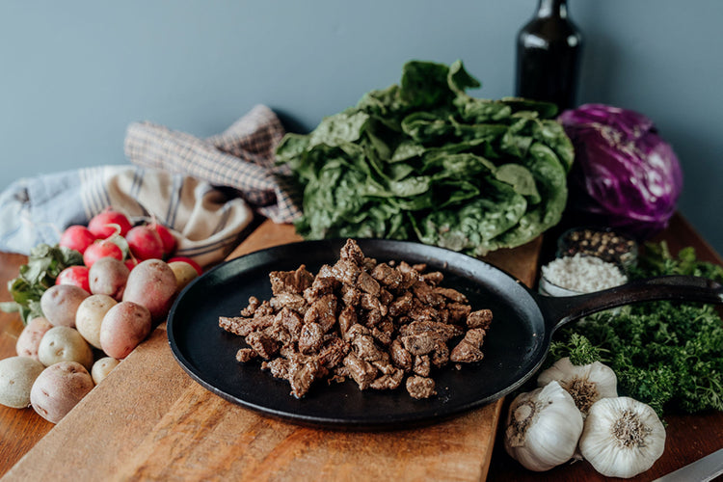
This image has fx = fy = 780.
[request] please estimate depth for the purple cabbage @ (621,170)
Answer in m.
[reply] roughly 0.721 m
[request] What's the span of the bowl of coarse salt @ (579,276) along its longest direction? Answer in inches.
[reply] roughly 2.7 in
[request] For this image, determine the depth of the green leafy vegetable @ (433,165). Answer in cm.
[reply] roughly 67.4 cm
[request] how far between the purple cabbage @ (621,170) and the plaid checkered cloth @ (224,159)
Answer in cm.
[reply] roughly 38.6 cm
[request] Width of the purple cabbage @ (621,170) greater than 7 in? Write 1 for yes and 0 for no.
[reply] 0
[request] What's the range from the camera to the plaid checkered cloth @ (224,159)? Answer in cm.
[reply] roughly 79.0 cm
